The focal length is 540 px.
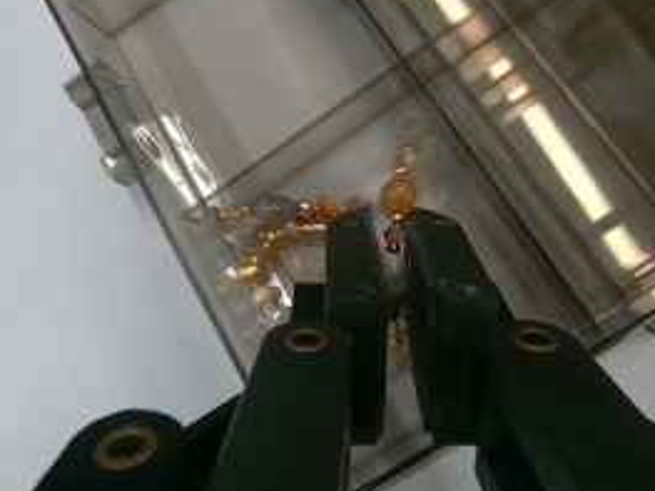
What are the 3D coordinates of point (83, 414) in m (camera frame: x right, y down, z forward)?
(-0.066, 0.046, 0.151)

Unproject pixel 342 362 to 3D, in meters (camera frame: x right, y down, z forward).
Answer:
(0.002, 0.015, 0.070)

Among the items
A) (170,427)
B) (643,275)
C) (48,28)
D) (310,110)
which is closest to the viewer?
(170,427)

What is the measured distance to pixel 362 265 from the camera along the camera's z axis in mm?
88

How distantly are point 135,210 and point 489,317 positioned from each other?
113mm

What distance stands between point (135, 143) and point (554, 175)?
0.106 metres

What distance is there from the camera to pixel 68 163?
16.4cm

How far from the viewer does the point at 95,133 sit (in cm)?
14.3

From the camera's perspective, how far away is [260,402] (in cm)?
6.3

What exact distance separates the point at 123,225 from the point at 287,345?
0.101 m

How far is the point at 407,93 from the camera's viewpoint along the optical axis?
0.140m

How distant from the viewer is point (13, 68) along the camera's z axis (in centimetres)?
17.4

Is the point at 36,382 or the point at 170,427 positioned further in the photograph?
the point at 36,382

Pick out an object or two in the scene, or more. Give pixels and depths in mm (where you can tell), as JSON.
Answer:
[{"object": "round orange bead", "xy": [397, 193], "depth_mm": 130}, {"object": "bead string", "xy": [280, 233]}]

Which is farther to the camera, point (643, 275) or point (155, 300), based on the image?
point (155, 300)

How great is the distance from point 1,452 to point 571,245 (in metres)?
0.162

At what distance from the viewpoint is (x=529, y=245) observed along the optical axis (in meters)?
0.128

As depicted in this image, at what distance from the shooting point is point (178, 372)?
14.6 centimetres
